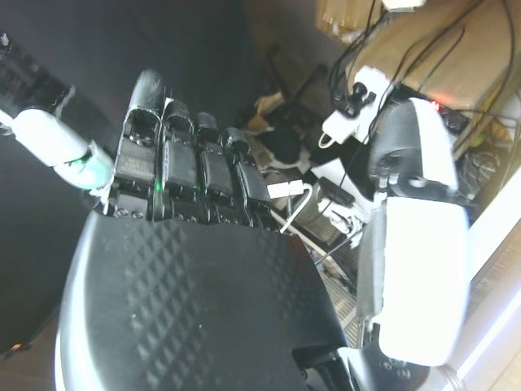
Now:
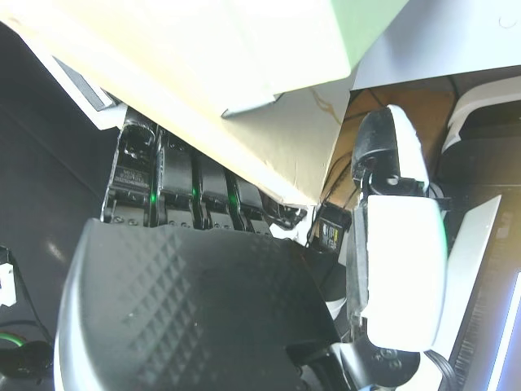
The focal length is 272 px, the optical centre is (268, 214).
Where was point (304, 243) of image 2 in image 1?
[363, 134]
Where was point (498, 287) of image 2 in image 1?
out of view
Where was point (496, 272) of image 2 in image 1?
out of view
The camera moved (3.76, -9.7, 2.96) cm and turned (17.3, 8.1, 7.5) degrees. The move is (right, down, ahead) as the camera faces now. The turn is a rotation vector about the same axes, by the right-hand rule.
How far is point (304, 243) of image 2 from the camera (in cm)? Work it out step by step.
Match in image 1: (363, 134)
Lens distortion: small
With the camera's turn undone = (363, 134) rotated by (-17.3, -8.1, -7.5) degrees = (313, 211)
Parallax in y = 211 − 243 = -32 px
Pixels from centre = 211 − 214 = -3 px
Depth = (focal length × move down − pixels from centre × move ahead) / parallax = (272 × (-9.7) − (-3) × 2.96) / (-32) = (-2638.4 − (-8.88)) / (-32) = -2629.52 / (-32) = 82.2 cm
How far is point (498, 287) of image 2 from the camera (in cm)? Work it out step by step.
Match in image 1: out of view, so can't triangulate
Depth ≈ 51.2 cm
